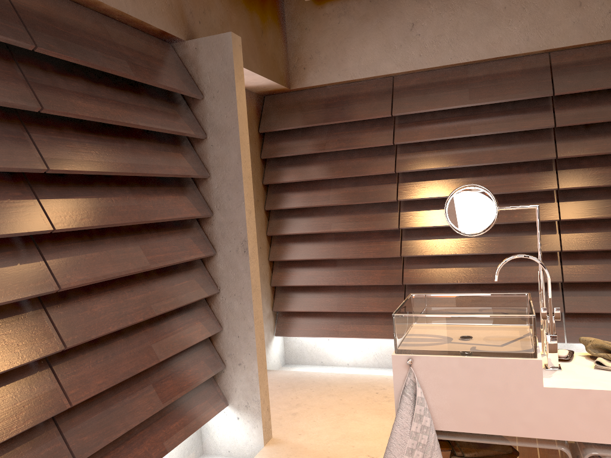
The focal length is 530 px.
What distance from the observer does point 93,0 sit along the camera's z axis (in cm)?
202

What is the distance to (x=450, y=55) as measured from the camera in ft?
11.3

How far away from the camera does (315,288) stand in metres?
3.89

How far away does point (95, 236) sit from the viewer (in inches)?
76.8

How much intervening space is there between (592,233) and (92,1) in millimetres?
2952

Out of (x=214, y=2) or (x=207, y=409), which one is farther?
(x=214, y=2)

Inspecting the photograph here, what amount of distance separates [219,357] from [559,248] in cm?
213

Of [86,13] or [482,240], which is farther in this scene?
[482,240]

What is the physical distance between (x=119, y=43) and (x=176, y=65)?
0.39 meters

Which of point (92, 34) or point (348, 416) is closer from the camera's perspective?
point (92, 34)

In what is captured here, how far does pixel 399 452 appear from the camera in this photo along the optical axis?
61.3 inches

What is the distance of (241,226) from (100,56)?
973 millimetres

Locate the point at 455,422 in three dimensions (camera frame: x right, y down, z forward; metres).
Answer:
(0.45, 0.58, 1.58)

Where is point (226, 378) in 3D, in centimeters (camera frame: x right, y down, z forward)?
(-39, 74, 263)

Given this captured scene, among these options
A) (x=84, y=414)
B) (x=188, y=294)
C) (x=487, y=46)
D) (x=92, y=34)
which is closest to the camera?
(x=84, y=414)

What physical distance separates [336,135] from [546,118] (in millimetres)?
1346

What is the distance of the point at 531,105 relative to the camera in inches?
130

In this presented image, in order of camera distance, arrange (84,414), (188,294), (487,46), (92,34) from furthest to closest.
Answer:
(487,46), (188,294), (92,34), (84,414)

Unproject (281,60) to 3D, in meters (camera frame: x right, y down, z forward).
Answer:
(-0.17, -1.18, 3.71)

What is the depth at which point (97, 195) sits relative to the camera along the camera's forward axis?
6.35 feet

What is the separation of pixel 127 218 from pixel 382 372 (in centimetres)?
239

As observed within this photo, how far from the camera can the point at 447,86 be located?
3464 millimetres

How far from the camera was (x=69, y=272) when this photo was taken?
1.74 m
